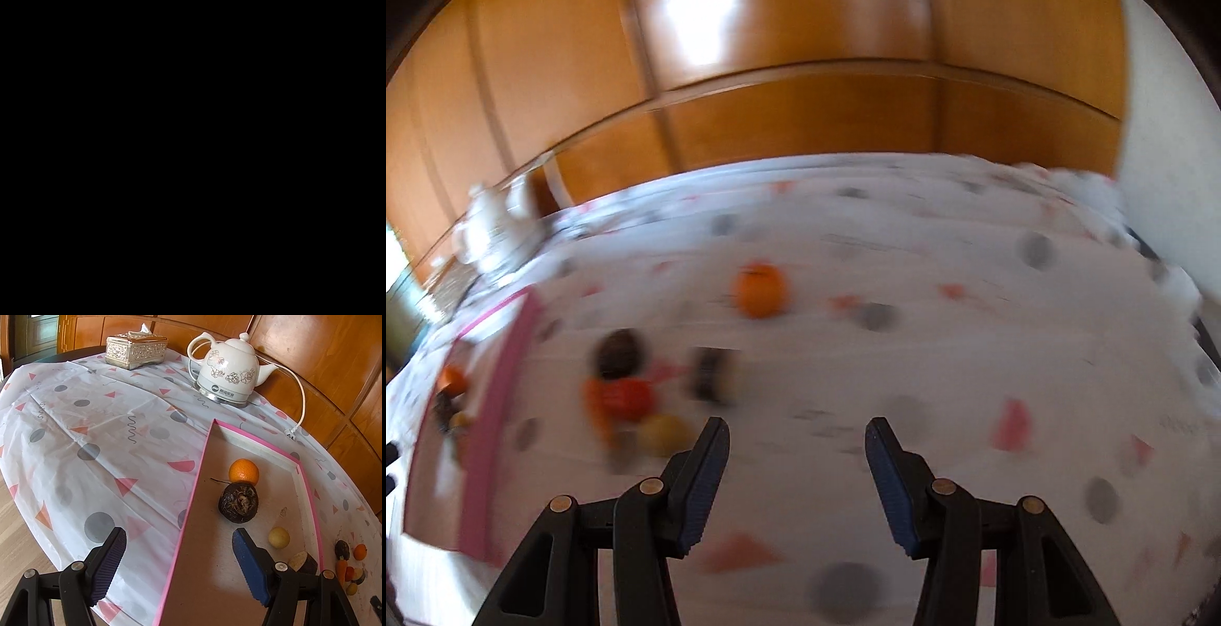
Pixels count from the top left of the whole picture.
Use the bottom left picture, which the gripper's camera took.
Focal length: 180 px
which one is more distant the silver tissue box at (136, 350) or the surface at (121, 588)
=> The silver tissue box at (136, 350).
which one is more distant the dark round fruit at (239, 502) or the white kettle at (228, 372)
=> The white kettle.
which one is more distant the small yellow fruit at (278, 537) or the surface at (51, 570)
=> The small yellow fruit at (278, 537).
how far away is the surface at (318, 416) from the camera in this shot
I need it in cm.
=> 41.5 cm.
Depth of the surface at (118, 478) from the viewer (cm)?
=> 18.3 cm.
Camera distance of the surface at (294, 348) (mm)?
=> 353 mm.
